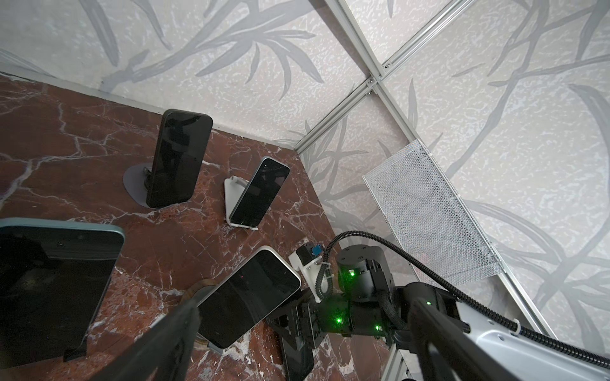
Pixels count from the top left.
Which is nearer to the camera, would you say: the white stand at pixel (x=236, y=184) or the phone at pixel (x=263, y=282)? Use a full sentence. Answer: Between the white stand at pixel (x=236, y=184) and the phone at pixel (x=263, y=282), the lens is nearest to the phone.
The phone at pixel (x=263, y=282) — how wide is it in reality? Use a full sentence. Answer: The true width of the phone at pixel (x=263, y=282) is 7.1 centimeters.
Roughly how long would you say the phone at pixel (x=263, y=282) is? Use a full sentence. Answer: The longest visible dimension of the phone at pixel (x=263, y=282) is 14.8 centimeters.
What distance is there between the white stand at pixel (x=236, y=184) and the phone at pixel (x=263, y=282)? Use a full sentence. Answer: Going straight from the white stand at pixel (x=236, y=184) to the phone at pixel (x=263, y=282) covers 28.8 centimeters.
